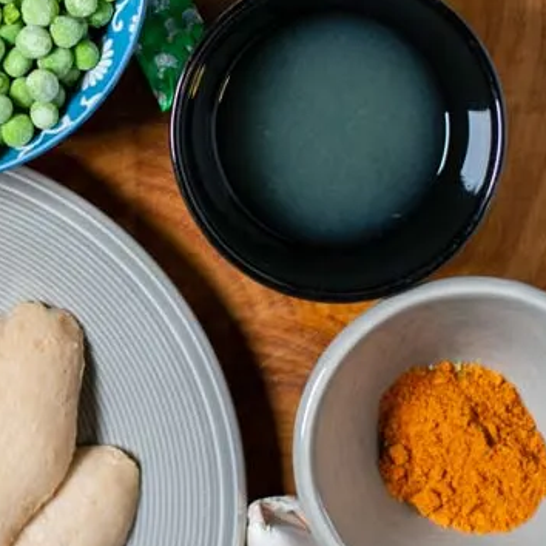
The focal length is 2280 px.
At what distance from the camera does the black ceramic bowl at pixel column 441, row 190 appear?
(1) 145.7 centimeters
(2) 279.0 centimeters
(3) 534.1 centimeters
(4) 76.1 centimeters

4

